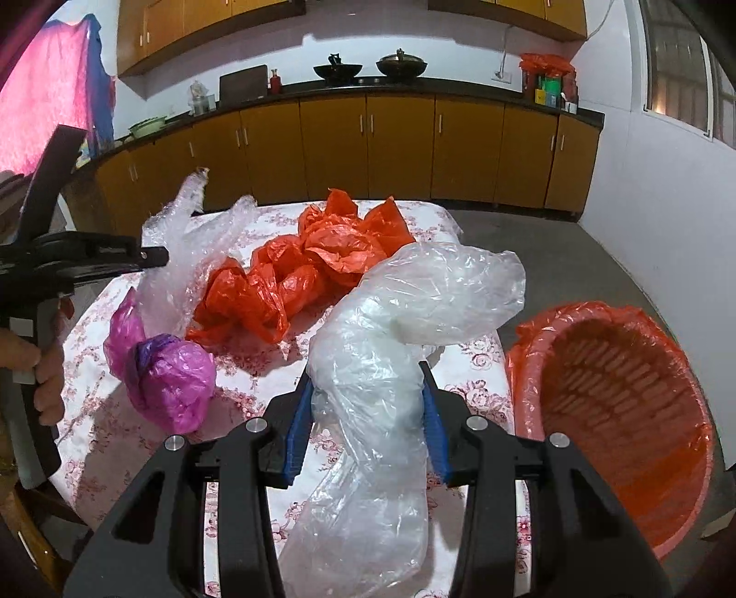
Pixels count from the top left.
- Which has the lower depth value, the plastic bag near <382, 368> or the knotted bag near <169, 382>?
= plastic bag
- Which has the lower depth value, the spot at <412, 184> or the crumpled bag near <317, 267>?
= crumpled bag near <317, 267>
- Which has the lower depth value, the counter near <414, 88> or the spot at <417, 441>?
= spot at <417, 441>
- Which has the lower depth value, the spot at <275, 347> or the spot at <494, 244>?
= spot at <275, 347>
- Which has the lower depth value, the spot at <408, 209> or the spot at <378, 345>?
= spot at <378, 345>
- Report the depth value at the spot at <377, 122>. (in m) Digits only.
= 1.363
- Give an estimate of the distance between the crumpled bag near <317, 267> and the plastic bag near <382, 368>. (in m) Digits only.
= 0.180
